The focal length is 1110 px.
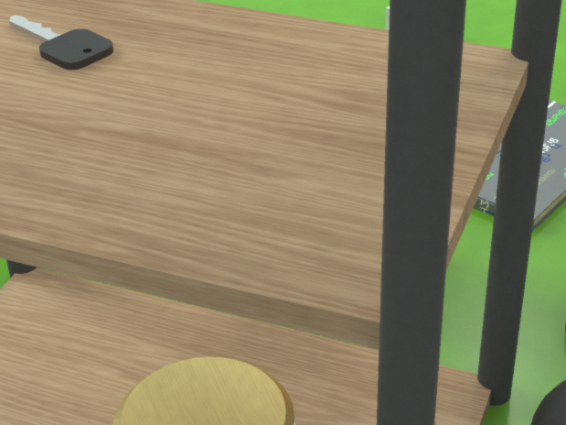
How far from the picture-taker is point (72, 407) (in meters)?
0.57

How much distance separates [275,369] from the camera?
591mm

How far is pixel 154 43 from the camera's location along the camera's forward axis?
19.05 inches

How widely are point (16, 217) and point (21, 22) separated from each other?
0.15 metres

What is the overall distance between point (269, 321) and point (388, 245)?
0.202 ft

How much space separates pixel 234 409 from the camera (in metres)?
0.52

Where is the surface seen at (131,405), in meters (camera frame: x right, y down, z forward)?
(-0.072, 0.091, 0.525)

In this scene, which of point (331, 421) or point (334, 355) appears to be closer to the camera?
point (331, 421)

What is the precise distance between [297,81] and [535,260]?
0.923 feet

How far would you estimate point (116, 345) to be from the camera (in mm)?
610

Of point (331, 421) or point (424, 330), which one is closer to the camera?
point (424, 330)

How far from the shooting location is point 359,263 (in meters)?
0.36

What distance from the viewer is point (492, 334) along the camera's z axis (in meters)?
0.55

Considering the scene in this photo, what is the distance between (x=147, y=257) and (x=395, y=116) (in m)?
0.12

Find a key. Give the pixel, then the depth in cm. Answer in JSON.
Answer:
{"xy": [66, 45], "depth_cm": 47.7}

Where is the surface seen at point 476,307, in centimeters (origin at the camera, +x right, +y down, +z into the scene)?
(11.3, 5.5, 64.4)

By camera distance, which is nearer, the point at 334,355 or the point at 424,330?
the point at 424,330

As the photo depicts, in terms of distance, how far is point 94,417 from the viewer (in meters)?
0.57
